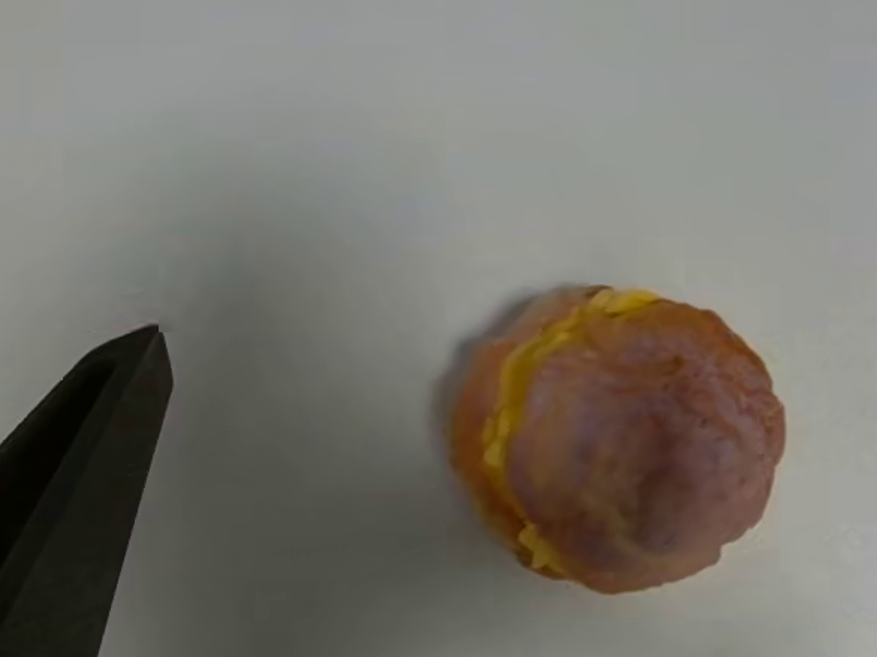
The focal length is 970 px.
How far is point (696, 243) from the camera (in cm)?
27.2
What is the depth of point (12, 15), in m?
0.313
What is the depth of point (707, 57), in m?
0.280
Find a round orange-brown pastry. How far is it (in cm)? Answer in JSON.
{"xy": [615, 412], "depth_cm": 20.7}
